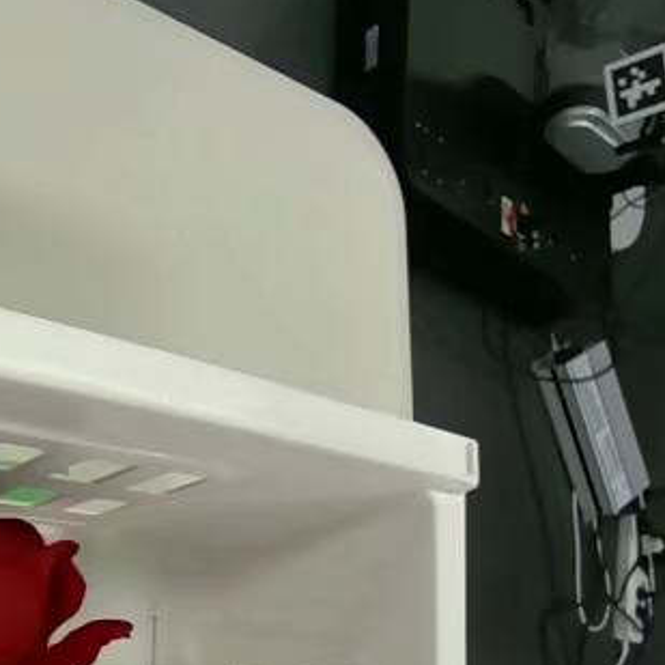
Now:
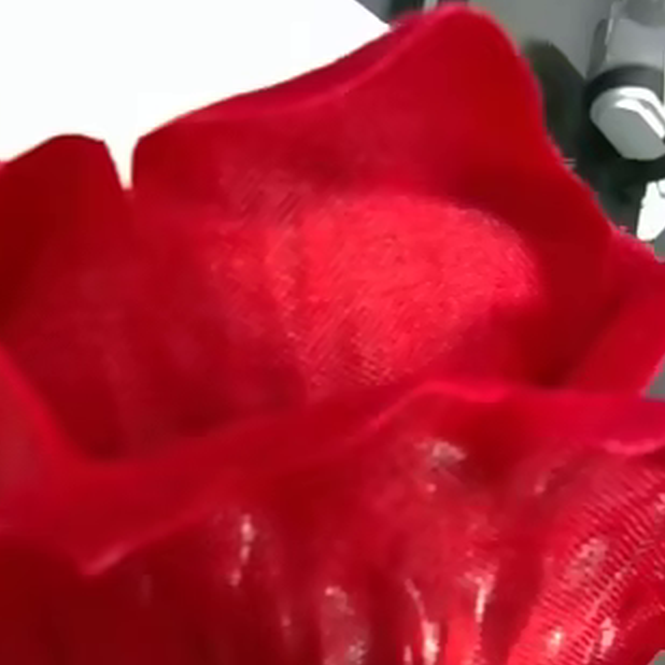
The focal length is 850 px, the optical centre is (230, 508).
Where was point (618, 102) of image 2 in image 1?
[569, 121]
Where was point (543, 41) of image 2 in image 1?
[486, 76]
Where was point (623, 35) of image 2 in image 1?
[561, 59]
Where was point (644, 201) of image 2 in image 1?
[612, 212]
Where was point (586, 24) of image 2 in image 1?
[526, 54]
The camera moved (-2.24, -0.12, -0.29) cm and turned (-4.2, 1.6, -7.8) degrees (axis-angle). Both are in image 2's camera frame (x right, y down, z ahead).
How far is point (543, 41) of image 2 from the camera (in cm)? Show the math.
Same point in image 1: (486, 76)
Lens distortion: too large to triangulate
Depth ≈ 155.4 cm
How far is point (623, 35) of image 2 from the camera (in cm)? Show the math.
Same point in image 1: (561, 59)
Lens distortion: too large to triangulate
Depth ≈ 143.2 cm
